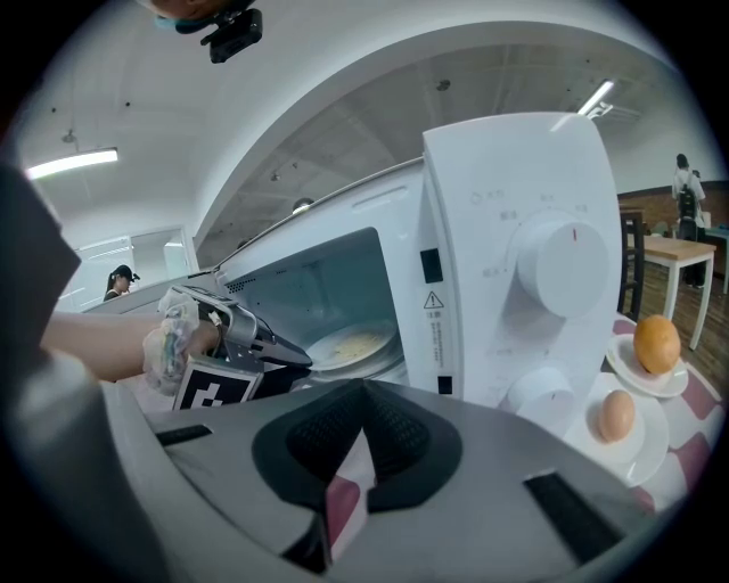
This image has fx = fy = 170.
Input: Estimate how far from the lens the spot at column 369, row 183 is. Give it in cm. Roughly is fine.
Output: 11 cm
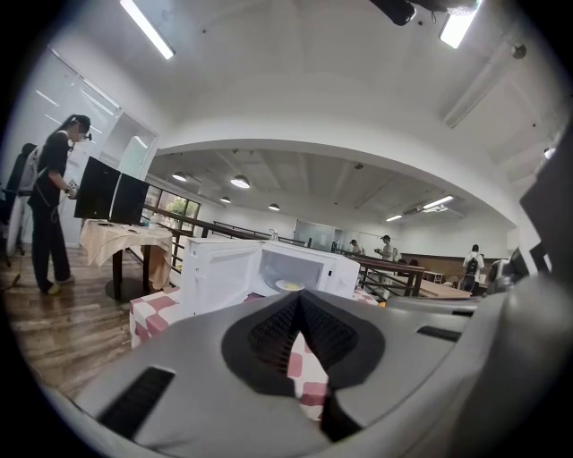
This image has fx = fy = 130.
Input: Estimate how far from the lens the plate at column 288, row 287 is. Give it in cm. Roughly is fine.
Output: 60 cm
